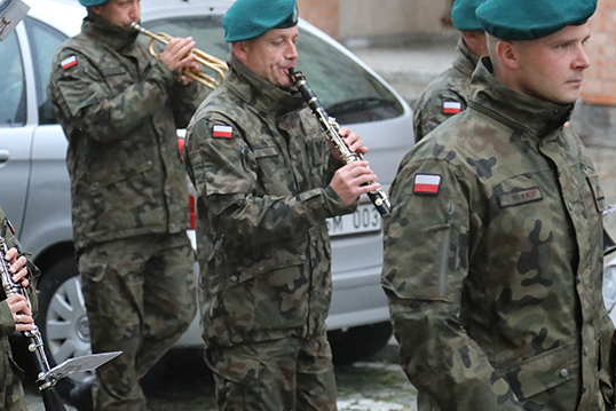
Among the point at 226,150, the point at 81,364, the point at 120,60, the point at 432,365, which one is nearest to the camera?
the point at 432,365

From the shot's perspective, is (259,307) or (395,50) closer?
(259,307)

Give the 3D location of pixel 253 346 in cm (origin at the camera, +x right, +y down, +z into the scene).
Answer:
(-18, 47, 1029)

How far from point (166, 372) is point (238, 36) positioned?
537 centimetres

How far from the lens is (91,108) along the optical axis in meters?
12.5

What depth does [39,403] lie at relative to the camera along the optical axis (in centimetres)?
1454

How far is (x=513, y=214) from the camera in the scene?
678 centimetres

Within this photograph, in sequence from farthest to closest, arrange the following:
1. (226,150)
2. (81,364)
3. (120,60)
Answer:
(120,60)
(226,150)
(81,364)

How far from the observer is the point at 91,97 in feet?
41.3

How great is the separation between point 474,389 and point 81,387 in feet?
22.5

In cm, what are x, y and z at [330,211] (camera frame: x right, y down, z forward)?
(7, 2, 997)

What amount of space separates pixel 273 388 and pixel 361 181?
82cm

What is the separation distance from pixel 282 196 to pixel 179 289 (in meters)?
2.65

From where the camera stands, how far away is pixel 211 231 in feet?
34.7

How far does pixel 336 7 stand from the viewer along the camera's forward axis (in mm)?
29673

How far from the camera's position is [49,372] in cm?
866

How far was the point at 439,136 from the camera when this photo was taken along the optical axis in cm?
694

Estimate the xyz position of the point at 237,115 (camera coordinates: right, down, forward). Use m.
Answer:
(-0.24, -0.31, 10.40)

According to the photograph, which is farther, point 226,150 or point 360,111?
point 360,111

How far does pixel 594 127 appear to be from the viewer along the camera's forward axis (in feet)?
83.4

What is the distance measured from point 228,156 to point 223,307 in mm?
523

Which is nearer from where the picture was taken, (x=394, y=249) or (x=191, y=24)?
(x=394, y=249)

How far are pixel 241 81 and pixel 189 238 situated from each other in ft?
9.75
